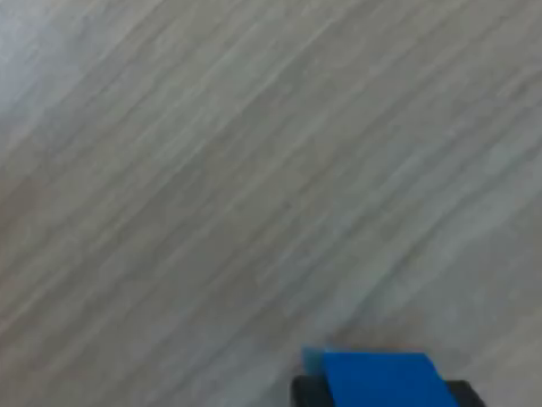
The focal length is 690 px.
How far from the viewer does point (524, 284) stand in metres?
0.177

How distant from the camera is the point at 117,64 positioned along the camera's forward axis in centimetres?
15.2

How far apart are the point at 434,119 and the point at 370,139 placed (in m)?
0.015

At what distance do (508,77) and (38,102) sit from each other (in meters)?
0.107

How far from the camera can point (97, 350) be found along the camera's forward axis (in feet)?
0.556

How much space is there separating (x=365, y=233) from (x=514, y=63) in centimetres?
5.2

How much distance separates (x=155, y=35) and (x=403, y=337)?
3.75 inches

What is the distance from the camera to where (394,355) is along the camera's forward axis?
168 millimetres

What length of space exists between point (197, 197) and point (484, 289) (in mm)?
75

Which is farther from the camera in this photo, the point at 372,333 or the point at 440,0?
the point at 372,333

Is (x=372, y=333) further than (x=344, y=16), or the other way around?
(x=372, y=333)

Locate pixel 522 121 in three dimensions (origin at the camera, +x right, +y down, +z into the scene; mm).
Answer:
(58, -19, 165)

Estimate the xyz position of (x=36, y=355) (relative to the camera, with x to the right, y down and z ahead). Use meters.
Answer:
(-0.057, 0.037, 0.168)

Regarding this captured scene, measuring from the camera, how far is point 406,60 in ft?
0.521

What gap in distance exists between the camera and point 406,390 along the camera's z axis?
153 millimetres

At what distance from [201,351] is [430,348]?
57 millimetres

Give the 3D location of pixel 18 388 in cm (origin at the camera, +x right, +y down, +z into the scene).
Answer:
(-6.2, 4.5, 17.0)

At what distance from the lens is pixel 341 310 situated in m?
0.174

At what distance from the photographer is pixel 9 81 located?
151mm

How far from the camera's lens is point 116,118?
6.11 inches

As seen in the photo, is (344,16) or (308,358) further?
(308,358)
